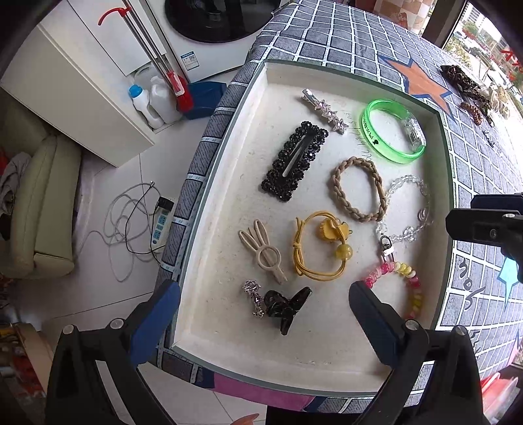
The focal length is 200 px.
1. Give me the signed offset of the black beaded clip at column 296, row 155 from the camera along each of the axes x right, y down, z forward, in millimetres.
(29, -59, 168)
